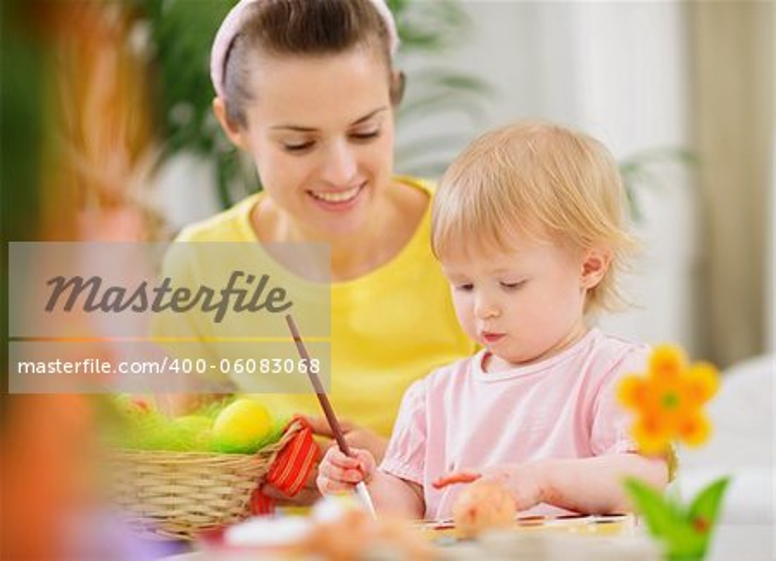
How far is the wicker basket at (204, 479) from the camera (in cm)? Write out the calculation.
Edge pixels: (107, 460), (302, 427)
Real size ≈ 14.0 cm
Size in the image = sqrt((302 - 107)^2 + (460 - 427)^2) = 198 px
Focal length ≈ 2760 px
Distance = focal length * real size / size in the image = 2760 * 14.0 / 198 = 195.2 cm
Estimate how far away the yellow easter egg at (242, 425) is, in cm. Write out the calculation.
Edge pixels: (212, 426), (273, 426)
Real size ≈ 4.4 cm
Size in the image = 273 - 212 = 61 px
Distance = focal length * real size / size in the image = 2760 * 4.4 / 61 = 199.1 cm
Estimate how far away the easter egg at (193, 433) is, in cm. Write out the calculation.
Edge pixels: (173, 430), (211, 430)
Real size ≈ 2.7 cm
Size in the image = 211 - 173 = 38 px
Distance = focal length * real size / size in the image = 2760 * 2.7 / 38 = 196.1 cm
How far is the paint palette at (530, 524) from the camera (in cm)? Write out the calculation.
Edge pixels: (424, 528), (638, 524)
Real size ≈ 14.1 cm
Size in the image = sqrt((638 - 424)^2 + (528 - 524)^2) = 214 px
Distance = focal length * real size / size in the image = 2760 * 14.1 / 214 = 181.9 cm
